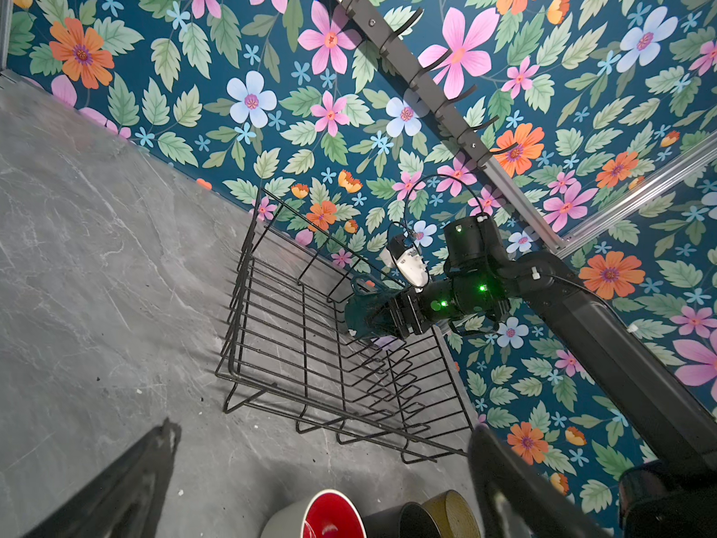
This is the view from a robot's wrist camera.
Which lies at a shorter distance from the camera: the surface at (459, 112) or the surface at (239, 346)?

the surface at (239, 346)

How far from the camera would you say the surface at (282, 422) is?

around 399 mm

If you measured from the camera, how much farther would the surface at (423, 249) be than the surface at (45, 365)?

around 615 mm

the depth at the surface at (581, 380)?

around 783 mm

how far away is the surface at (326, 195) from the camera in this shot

around 689 mm

